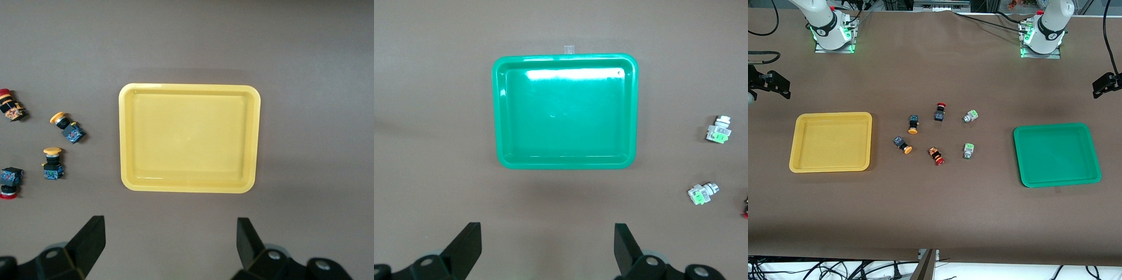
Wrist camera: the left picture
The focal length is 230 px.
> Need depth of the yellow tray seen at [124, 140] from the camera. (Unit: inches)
The camera is 21.6 inches from the yellow tray seen at [124, 140].
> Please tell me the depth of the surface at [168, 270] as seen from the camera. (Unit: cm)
Roughly 63.4 centimetres.
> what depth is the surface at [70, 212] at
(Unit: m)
Roughly 0.614 metres.
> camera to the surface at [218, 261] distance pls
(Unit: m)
0.626 metres, roughly.
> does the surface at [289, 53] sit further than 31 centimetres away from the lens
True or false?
True
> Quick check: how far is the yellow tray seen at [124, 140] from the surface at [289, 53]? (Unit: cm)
approx 44.6 centimetres
